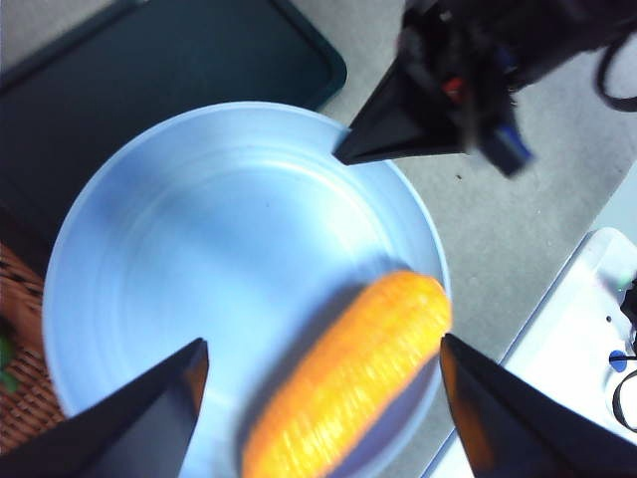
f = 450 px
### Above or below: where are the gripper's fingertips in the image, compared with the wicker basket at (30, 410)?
In the image, the gripper's fingertips are above the wicker basket at (30, 410).

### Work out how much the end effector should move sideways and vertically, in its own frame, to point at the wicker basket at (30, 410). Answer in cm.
In the tool frame, pointing the fingers straight at the wicker basket at (30, 410) calls for a shift of 18.3 cm left and 12.5 cm down.

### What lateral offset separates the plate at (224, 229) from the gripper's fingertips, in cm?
5.6 cm left to line up with the plate at (224, 229).

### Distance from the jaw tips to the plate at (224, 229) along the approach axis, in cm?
Close to 12.6 cm.

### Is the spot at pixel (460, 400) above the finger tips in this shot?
No.

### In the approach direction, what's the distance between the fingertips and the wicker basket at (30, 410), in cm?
The wicker basket at (30, 410): 11.9 cm.

